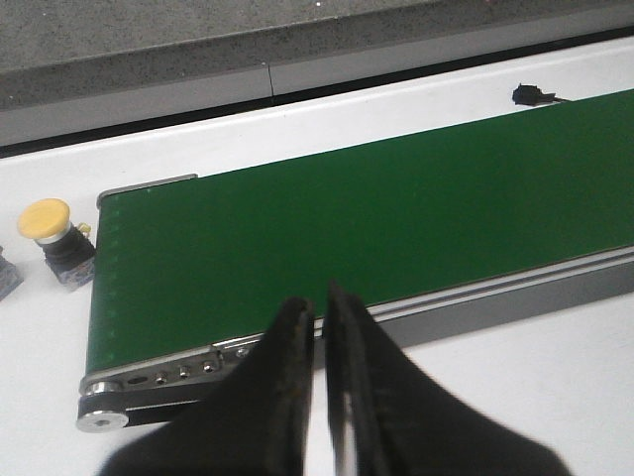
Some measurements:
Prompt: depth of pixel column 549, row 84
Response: 55.6 cm

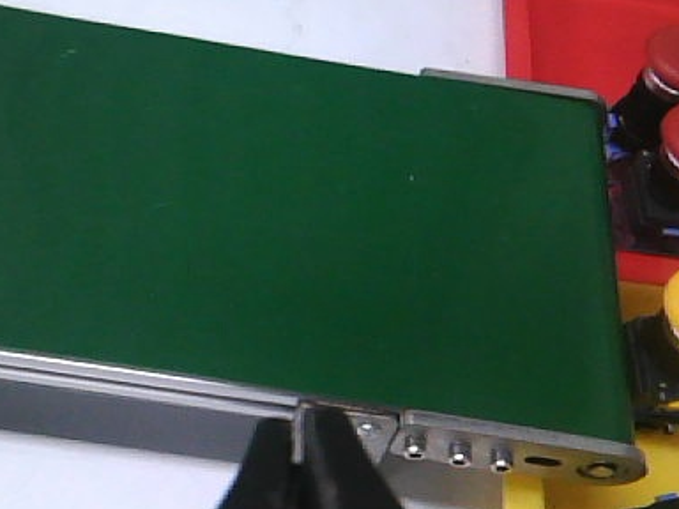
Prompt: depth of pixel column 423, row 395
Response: 28.1 cm

